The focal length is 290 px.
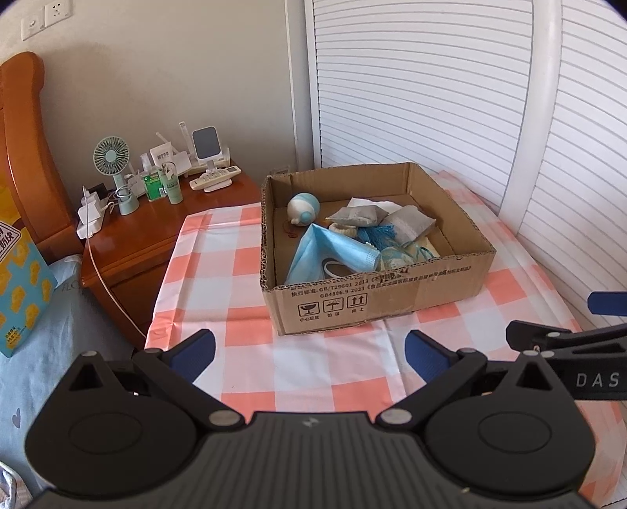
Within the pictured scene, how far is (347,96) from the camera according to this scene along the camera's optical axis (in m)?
0.748

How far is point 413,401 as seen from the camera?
0.064 meters

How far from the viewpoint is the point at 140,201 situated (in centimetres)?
67.8

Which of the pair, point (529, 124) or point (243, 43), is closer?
point (529, 124)

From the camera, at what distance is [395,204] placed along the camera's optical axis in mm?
432

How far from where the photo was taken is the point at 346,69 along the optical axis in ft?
2.265

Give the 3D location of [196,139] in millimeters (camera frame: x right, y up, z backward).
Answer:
(-280, 298, -634)

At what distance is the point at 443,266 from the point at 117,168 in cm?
72.3

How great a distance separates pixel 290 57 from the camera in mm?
792

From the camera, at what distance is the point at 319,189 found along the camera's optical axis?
0.459 meters

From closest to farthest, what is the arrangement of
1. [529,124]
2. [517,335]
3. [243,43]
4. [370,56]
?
[517,335] < [529,124] < [370,56] < [243,43]

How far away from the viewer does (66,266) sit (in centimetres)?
53.7

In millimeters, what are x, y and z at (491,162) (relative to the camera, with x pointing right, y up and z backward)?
(345, 189, -459)

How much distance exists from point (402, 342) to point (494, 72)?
1.573 ft

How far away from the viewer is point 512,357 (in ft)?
0.830

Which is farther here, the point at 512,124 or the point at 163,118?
the point at 163,118

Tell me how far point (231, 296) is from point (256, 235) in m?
0.124

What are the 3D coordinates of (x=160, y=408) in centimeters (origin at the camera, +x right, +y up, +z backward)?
(-3.6, -3.5, -5.7)

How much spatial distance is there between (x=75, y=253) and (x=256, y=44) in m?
0.807

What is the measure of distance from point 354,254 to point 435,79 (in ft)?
1.485

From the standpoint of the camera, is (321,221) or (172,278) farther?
(321,221)

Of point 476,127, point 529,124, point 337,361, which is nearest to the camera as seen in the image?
point 337,361

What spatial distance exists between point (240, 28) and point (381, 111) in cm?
51.3
